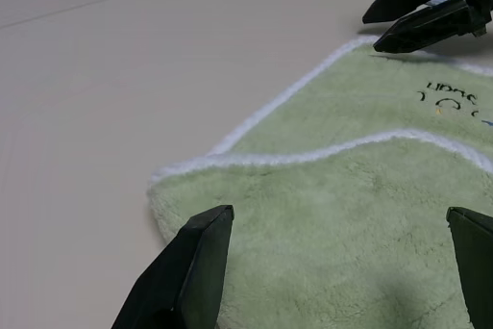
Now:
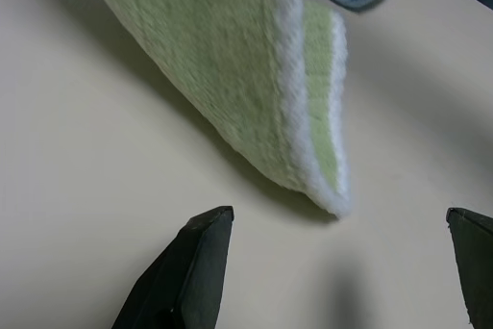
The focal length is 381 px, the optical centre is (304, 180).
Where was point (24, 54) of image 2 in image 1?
[271, 79]
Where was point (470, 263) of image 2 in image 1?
on the gripper
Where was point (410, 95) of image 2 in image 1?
out of view
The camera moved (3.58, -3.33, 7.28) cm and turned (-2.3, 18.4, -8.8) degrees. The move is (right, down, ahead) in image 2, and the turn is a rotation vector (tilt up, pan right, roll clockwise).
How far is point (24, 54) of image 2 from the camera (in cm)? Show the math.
In image 1: (271, 79)
Lens distortion: small
With the camera's turn undone = (271, 79) rotated by (2.3, -18.4, 8.8) degrees = (158, 40)
Shift in x = 158 - 24 = 134 px
Pixels from centre = 158 - 304 = -146 px
Depth = (focal length * move right - pixels from centre * move ahead) / shift = (381 * 3.58 - (-146) * 7.28) / 134 = (1363.98 - (-1062.88)) / 134 = 2426.86 / 134 = 18.1 cm
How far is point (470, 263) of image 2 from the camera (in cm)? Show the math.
In image 1: it moves with the camera, so can't triangulate
Depth ~ 10.3 cm
